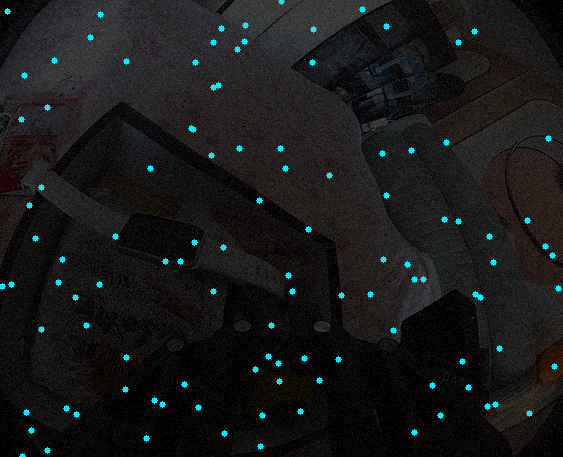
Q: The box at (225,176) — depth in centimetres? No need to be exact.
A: about 19 cm
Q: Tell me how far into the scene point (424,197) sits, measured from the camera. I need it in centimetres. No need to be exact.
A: about 78 cm
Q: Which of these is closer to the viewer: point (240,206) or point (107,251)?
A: point (107,251)
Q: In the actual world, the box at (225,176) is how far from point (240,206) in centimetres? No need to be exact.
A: about 4 cm
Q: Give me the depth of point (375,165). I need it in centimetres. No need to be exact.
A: about 102 cm
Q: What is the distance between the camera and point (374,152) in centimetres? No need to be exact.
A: about 107 cm
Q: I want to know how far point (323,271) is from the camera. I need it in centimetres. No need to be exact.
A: about 28 cm
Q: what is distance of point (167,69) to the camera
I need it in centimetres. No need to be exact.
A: about 30 cm
